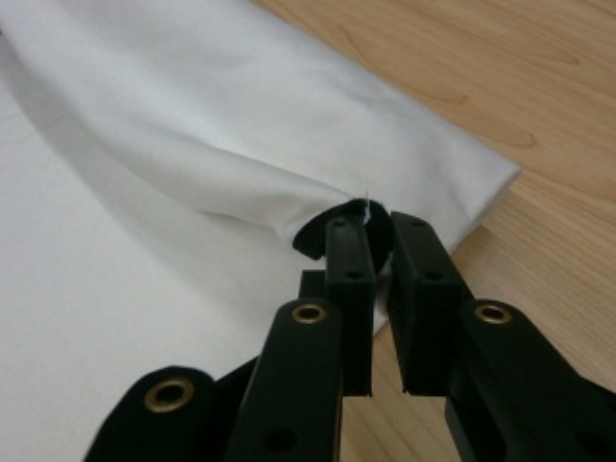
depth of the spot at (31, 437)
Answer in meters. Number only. 0.155
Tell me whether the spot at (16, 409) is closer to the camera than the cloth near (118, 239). yes
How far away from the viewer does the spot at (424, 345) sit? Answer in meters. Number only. 0.076
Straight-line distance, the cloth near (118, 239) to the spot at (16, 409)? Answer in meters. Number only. 0.074
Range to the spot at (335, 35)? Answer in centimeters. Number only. 25.3
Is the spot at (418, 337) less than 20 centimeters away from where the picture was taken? yes
